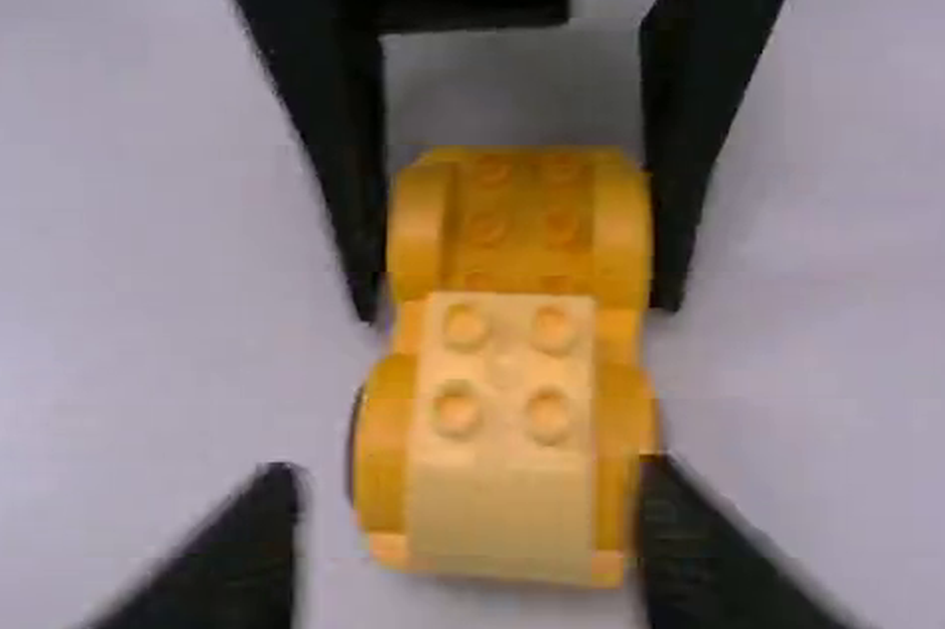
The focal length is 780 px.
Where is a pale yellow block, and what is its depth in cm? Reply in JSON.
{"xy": [501, 457], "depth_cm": 12.8}
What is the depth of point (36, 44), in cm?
25.1
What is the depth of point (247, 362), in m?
0.186
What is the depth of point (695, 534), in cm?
7.1
